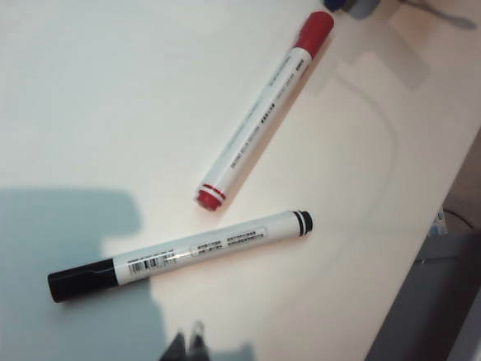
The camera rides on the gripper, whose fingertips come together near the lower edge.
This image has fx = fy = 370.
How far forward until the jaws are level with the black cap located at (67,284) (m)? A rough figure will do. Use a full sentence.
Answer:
The forward distance from the fingertips along the tool axis to the black cap located at (67,284) is 0.08 metres.
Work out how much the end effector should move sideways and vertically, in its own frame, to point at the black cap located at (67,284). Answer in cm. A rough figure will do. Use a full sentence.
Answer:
The in-plane displacement from the gripper axis to the black cap located at (67,284) amounts to 7 centimetres to the left and 5 centimetres down.
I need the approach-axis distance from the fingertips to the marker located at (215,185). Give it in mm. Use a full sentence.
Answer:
Moving straight along its axis, the tool tip reaches the level of the marker located at (215,185) after 120 millimetres.
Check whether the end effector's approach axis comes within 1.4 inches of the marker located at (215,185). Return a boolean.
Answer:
true
